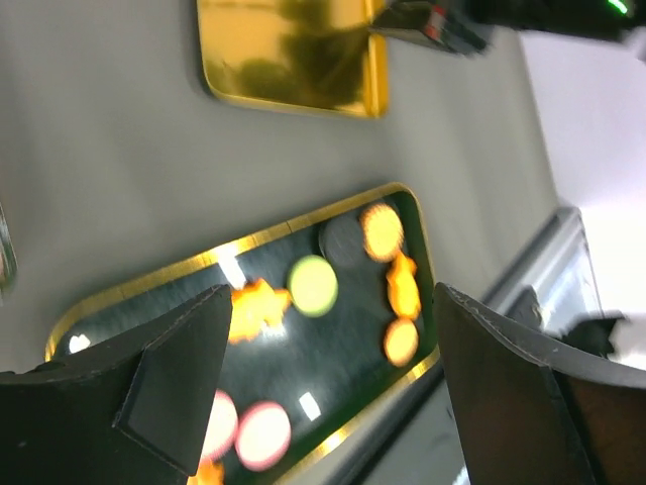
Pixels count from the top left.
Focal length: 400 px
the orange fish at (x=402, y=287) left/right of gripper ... right
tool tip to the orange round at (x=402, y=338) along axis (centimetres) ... 9.7
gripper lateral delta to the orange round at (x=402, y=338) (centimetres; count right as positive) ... 7.1
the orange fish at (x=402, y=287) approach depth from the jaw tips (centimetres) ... 12.9
